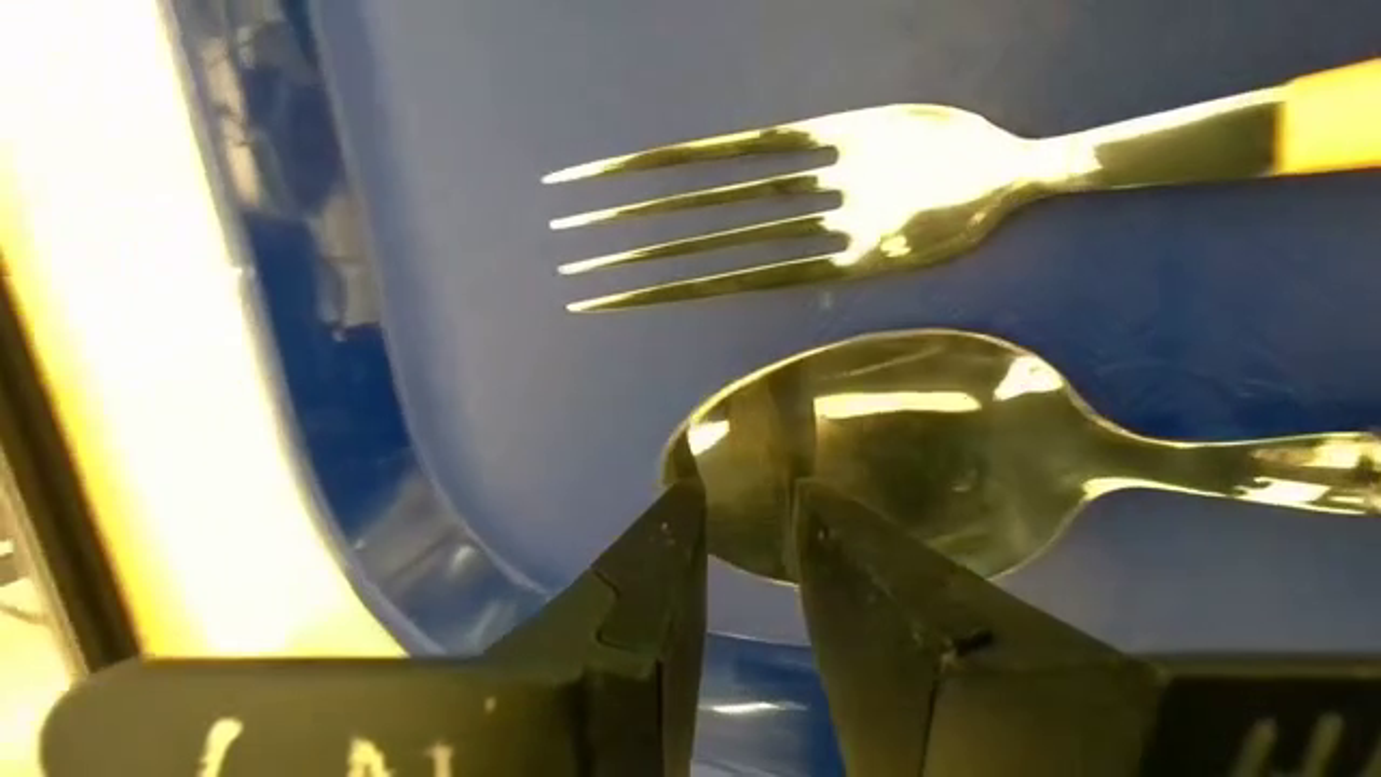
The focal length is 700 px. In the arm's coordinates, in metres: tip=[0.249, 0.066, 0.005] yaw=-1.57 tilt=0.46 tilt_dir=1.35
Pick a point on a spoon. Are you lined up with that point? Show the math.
Spoon: pixel (950, 462)
Where the gripper would land: (770, 507)
Gap right in the image ~ 0.027 m
Gap up in the image ~ 0.009 m
Image right, in the arm's axes = (cos(yaw), sin(yaw)) = (cos(-1.57), sin(-1.57)) = (0.001, -1.000)
Image up, in the arm's axes = (-sin(yaw), cos(yaw)) = (1.000, 0.001)
Move = gap right * image right + gap up * image up = 0.027 * (0.001, -1.000) + 0.009 * (1.000, 0.001) = (0.009, -0.027) m
Target = tip + move = (0.249, 0.066) + (0.009, -0.027) = (0.258, 0.039) m
Distance to move = sqrt(0.009**2 + (-0.027)**2) = 0.028 m
Lined up (within 0.02 m)? 0.028 >= 0.02, so no
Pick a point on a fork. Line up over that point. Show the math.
Fork: pixel (864, 197)
Where the gripper would land: (770, 507)
Gap right in the image ~ 0.010 m
Gap up in the image ~ 0.048 m
Image right, in the arm's axes = (cos(yaw), sin(yaw)) = (cos(-1.57), sin(-1.57)) = (0.001, -1.000)
Image up, in the arm's axes = (-sin(yaw), cos(yaw)) = (1.000, 0.001)
Move = gap right * image right + gap up * image up = 0.010 * (0.001, -1.000) + 0.048 * (1.000, 0.001) = (0.048, -0.010) m
Target = tip + move = (0.249, 0.066) + (0.048, -0.010) = (0.297, 0.056) m
Distance to move = sqrt(0.048**2 + (-0.010)**2) = 0.049 m
Lined up already (within 0.02 m)? 0.049 >= 0.02, so no
